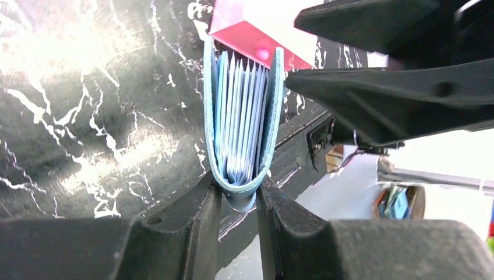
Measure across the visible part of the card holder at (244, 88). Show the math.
Actual size ≈ 3.2 cm
Edge pixels: (205, 124), (278, 124)
Size in pixels = 278 - 205 = 73 px
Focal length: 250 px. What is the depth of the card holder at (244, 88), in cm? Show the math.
Depth = focal length · actual size / size in pixels = 250 · 3.2 / 73 = 11.0 cm
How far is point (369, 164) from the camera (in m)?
0.758
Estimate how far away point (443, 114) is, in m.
0.129
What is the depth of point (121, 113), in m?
0.273
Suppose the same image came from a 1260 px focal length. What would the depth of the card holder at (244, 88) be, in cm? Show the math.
Depth = focal length · actual size / size in pixels = 1260 · 3.2 / 73 = 55.2 cm
